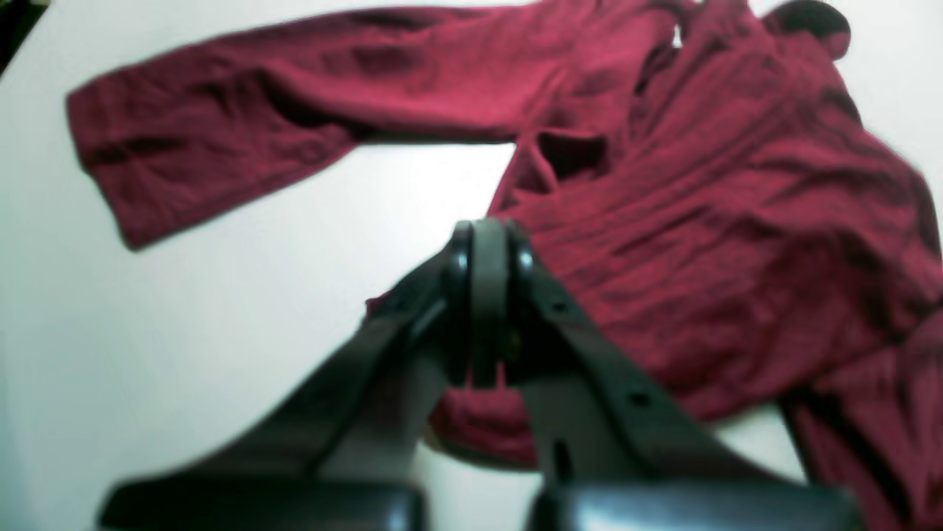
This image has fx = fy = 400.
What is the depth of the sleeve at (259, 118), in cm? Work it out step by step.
Actual size ≈ 28.5 cm
Edge pixels: (85, 169), (578, 26)
Apparent size = √((578 - 85)² + (169 - 26)²) = 513 px
Depth = focal length × actual size / apparent size = 400 × 28.5 / 513 = 22.2 cm
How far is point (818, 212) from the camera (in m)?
0.21
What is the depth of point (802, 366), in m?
0.19
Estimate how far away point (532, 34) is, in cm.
24.1
